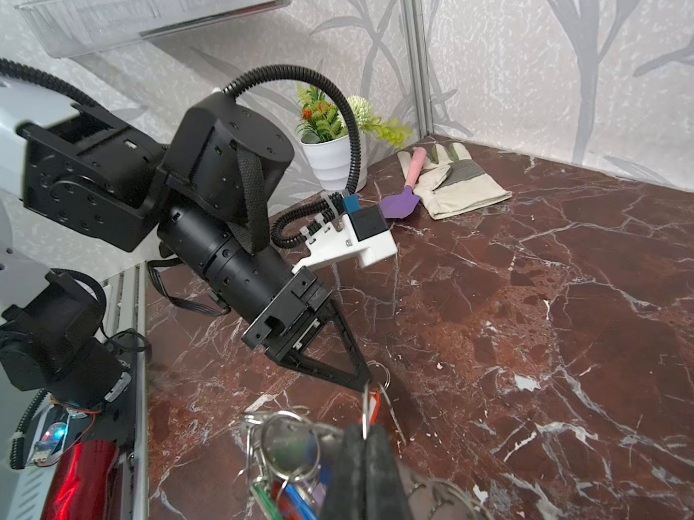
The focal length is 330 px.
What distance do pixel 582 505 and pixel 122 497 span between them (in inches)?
15.30

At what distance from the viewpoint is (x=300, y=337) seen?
0.849 feet

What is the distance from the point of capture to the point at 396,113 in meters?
0.824

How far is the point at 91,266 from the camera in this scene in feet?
2.142

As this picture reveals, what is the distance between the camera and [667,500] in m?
0.212

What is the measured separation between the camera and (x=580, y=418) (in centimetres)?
26.1

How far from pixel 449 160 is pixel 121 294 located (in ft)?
2.170

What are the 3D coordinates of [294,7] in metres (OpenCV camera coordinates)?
(-0.101, -0.461, 0.633)

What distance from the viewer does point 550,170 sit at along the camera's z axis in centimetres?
54.3

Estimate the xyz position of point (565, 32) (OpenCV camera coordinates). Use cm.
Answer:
(34.8, -33.8, 49.7)

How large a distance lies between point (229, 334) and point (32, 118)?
0.302m

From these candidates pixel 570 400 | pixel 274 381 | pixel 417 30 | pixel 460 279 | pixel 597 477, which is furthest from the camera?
pixel 417 30

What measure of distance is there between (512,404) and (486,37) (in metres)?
0.631

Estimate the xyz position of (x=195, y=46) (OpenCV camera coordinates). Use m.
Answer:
(-0.269, -0.359, 0.590)

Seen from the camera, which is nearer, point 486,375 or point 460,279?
point 486,375

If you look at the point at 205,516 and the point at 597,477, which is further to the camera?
the point at 205,516

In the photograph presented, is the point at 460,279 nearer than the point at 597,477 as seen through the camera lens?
No

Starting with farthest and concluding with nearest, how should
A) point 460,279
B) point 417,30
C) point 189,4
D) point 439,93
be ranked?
point 439,93 > point 417,30 > point 189,4 > point 460,279

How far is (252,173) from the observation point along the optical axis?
0.212 m

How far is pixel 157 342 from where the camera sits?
1.586 feet

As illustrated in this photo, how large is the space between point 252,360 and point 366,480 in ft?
1.190

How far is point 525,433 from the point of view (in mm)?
265

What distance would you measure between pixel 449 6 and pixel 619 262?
58.0 centimetres
